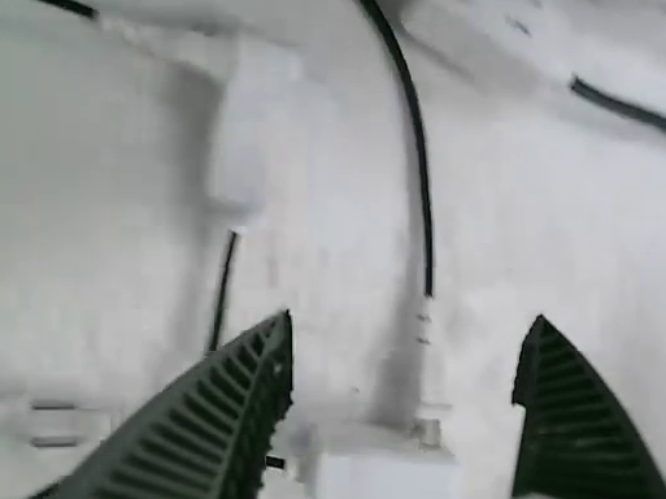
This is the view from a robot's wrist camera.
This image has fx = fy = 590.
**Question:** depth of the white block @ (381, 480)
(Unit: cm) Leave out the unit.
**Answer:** 20

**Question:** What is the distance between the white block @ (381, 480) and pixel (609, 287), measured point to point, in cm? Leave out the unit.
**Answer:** 10

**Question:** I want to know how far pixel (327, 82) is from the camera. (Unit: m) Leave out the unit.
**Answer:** 0.19

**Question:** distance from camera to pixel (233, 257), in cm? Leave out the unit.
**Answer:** 20

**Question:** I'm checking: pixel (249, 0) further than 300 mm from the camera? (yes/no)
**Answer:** No

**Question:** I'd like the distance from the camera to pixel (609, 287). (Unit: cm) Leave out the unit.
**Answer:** 21

